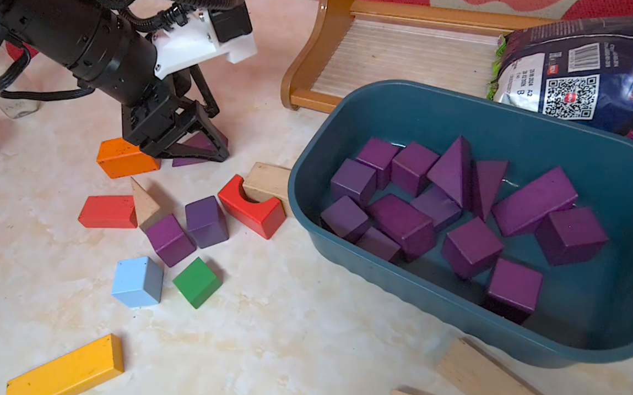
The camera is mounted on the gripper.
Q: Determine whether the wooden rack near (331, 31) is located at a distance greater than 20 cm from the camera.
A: Yes.
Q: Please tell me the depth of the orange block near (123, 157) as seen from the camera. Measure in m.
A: Roughly 0.389 m from the viewpoint.
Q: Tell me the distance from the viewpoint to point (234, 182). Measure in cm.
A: Point (234, 182) sits about 35.1 cm away.
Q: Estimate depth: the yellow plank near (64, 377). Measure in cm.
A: The camera is 27.0 cm from the yellow plank near (64, 377).
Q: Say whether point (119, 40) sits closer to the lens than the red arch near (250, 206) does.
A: Yes.
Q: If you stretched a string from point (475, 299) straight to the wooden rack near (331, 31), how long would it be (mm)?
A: Somewhere around 329 mm.
